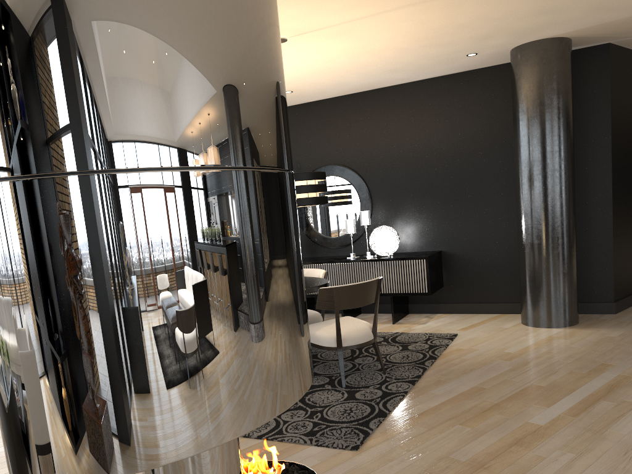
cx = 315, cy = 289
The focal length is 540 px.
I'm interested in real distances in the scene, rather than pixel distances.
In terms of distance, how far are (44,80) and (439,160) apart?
5.78 metres

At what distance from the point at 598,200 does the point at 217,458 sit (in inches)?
216

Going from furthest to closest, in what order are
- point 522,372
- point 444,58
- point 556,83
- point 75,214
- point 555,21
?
point 444,58
point 556,83
point 555,21
point 522,372
point 75,214

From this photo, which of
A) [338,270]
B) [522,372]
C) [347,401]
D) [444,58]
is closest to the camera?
[347,401]

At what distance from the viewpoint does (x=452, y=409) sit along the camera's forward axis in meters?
3.59

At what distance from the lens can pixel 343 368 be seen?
13.7 ft

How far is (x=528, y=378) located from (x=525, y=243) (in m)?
1.88

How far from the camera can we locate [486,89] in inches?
234

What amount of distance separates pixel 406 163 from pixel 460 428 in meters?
3.95

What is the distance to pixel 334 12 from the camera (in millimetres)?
3837

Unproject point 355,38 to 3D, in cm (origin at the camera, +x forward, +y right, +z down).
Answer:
(448, 32, -206)

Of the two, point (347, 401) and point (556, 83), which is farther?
point (556, 83)

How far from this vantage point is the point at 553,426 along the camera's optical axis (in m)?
3.18

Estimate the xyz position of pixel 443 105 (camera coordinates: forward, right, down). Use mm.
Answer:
(6175, 1445, -2085)

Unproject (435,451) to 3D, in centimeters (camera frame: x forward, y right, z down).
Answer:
(301, 66, 90)

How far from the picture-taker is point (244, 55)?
48.2 inches

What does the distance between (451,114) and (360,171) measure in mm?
1252

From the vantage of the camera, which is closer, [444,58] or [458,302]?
[444,58]

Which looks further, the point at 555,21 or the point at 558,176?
the point at 558,176

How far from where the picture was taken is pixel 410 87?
6305 mm

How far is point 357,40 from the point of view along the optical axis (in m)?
4.53

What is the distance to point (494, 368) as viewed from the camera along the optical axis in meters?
4.35

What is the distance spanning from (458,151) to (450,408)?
357 centimetres
